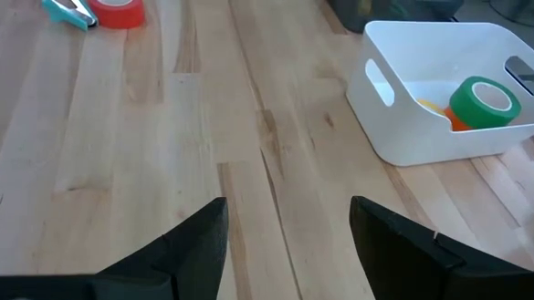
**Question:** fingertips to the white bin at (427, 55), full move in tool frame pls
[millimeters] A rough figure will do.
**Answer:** Using the gripper's own axes, the move from the fingertips to the white bin at (427, 55) is 183 mm to the right, 54 mm up and 287 mm forward.

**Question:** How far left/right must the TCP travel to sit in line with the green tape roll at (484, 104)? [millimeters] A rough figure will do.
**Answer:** Maybe 210 mm to the right.

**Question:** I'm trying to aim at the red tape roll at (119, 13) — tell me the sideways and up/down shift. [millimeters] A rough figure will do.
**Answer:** Adjust 191 mm to the left and 102 mm up.

